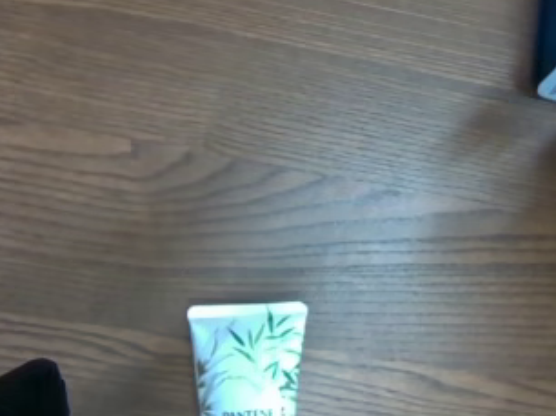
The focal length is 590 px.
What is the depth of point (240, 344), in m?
0.381
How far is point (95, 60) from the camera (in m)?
0.400
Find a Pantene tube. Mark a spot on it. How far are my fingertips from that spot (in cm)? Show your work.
Where the fingertips would meet: at (361, 394), depth ≈ 9.5 cm
Pantene tube: at (248, 335), depth ≈ 38.4 cm
Forward = object depth − fingertip depth = 38.4 − 9.5 = 28.9 cm
Right of the fingertips ≈ -7.7 cm
Down from the fingertips ≈ 6.4 cm
Total distance = √(forward² + right² + down²) = √(28.9² + (-7.7)² + 6.4²) = 30.6 cm
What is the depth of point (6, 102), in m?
0.385
